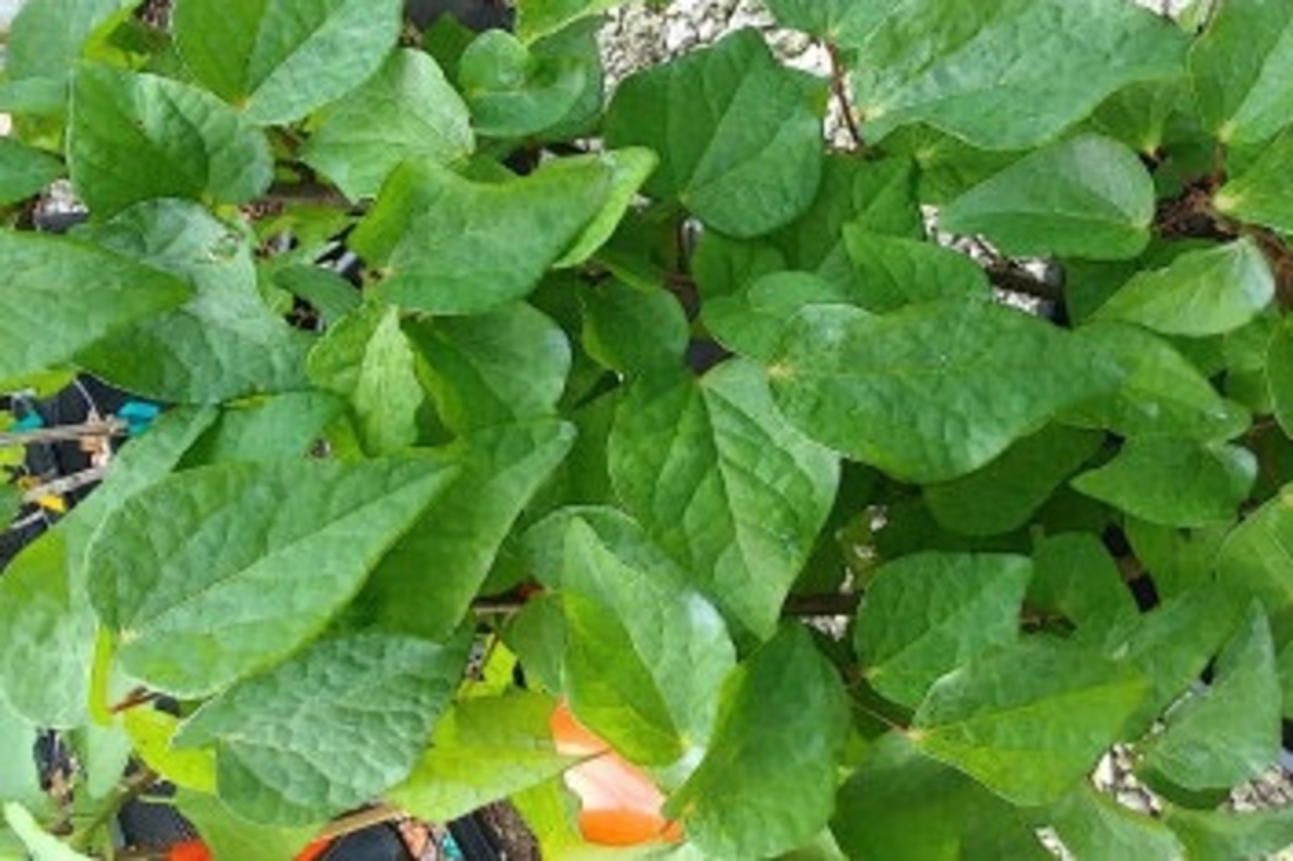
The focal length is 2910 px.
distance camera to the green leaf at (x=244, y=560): 60.0 centimeters
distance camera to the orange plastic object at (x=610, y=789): 74.3 centimeters
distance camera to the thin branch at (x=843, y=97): 69.8 centimeters
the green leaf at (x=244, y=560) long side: 7.8 centimeters
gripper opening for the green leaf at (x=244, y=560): 4.1 centimeters
